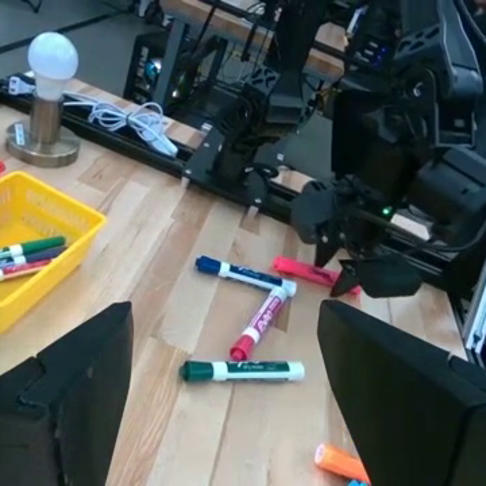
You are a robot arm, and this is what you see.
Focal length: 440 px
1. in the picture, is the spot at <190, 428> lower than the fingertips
Yes.
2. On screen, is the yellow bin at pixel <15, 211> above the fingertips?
Yes.
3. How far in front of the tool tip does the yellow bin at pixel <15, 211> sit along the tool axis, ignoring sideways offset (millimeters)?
348
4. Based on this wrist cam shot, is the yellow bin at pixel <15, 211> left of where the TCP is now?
Yes.
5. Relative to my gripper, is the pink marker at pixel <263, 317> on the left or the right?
right
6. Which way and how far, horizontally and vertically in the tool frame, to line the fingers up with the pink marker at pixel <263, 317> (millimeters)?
right by 65, then down by 168
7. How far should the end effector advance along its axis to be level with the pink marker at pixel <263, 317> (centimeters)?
30.5
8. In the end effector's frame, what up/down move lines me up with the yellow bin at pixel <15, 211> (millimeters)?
down by 66
